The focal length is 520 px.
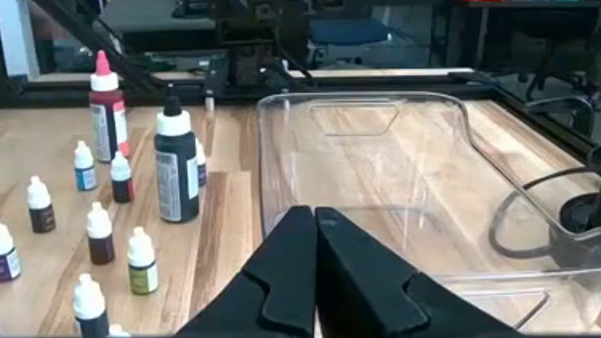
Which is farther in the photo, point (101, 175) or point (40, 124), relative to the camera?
point (40, 124)

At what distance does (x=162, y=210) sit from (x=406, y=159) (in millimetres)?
256

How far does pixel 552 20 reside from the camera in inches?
101.50

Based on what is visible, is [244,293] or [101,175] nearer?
[244,293]

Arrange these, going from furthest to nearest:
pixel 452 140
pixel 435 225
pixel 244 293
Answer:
pixel 452 140
pixel 435 225
pixel 244 293

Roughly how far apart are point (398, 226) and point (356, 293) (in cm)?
37.3

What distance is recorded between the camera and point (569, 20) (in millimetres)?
2555

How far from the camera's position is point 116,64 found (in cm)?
73.2

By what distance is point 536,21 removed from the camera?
2607mm

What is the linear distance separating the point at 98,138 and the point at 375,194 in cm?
30.0

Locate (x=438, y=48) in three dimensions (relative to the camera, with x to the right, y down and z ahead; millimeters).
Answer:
(744, -656, 2835)

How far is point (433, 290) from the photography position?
0.234 feet

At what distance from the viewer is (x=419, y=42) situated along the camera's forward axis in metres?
2.864

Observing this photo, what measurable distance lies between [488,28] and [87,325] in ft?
8.853

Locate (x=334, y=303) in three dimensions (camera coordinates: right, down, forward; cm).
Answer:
(0.5, 2.2, 8.7)

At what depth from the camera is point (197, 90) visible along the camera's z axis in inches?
29.35

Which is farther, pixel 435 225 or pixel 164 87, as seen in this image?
pixel 164 87

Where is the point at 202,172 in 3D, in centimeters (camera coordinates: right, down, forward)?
(-9.6, 0.3, 50.5)

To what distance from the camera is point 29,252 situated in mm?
403

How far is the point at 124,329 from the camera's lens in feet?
1.090

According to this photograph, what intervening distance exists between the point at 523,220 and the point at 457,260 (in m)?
0.093

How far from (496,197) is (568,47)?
8.848 feet

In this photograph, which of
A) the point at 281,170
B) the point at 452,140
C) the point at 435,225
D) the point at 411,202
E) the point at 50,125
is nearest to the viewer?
the point at 435,225
